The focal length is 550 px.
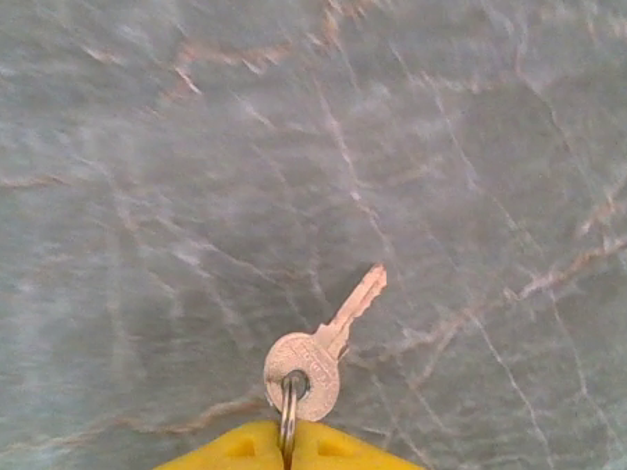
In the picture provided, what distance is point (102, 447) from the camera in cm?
10.5

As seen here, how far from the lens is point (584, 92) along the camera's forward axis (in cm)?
11.5

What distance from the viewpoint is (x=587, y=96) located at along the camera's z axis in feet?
0.38

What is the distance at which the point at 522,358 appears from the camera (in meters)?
0.11

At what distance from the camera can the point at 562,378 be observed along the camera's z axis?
0.11 meters

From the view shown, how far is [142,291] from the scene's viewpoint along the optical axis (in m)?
0.11

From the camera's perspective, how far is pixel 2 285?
10.5 centimetres

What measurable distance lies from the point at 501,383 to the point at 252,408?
5.1 cm

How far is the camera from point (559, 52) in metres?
0.12

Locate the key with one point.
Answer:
(321,348)

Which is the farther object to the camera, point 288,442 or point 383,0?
point 383,0

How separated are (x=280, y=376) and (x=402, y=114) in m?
0.06

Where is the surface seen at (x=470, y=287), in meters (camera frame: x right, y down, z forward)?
(0.032, 0.011, 0.112)

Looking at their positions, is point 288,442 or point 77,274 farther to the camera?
point 77,274

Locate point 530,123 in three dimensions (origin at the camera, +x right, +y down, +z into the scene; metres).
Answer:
(0.045, -0.023, 0.114)

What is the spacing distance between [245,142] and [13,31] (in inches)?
2.02

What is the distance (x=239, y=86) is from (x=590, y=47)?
0.241 ft

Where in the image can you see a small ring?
[289,406]
